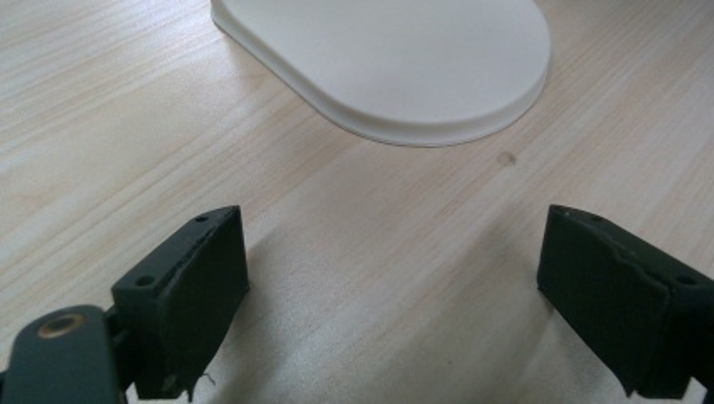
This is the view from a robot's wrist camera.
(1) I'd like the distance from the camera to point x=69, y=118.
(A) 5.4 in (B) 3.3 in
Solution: (A)
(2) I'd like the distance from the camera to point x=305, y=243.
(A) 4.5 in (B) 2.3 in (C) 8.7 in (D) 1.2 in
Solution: (A)
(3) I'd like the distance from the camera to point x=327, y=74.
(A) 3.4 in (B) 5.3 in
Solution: (B)
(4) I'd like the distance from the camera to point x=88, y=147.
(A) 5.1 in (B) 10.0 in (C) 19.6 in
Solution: (A)
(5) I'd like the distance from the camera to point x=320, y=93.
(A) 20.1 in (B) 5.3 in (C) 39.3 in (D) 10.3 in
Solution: (B)
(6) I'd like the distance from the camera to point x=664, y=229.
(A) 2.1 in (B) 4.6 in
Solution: (B)
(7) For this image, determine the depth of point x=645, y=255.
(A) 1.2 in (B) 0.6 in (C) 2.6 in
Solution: (C)
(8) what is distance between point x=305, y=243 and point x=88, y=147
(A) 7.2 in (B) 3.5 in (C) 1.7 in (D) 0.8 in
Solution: (B)
